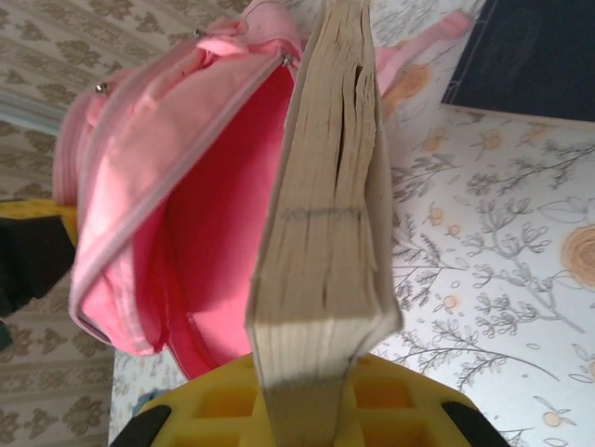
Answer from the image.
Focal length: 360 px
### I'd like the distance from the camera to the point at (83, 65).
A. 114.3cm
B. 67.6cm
B

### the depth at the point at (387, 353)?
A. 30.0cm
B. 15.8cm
A

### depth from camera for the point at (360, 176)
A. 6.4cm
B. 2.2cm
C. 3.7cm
A

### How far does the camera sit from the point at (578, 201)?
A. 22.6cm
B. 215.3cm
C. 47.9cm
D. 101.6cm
A

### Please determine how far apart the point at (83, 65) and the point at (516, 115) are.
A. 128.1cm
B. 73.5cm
B

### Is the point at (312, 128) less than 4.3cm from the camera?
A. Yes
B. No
B

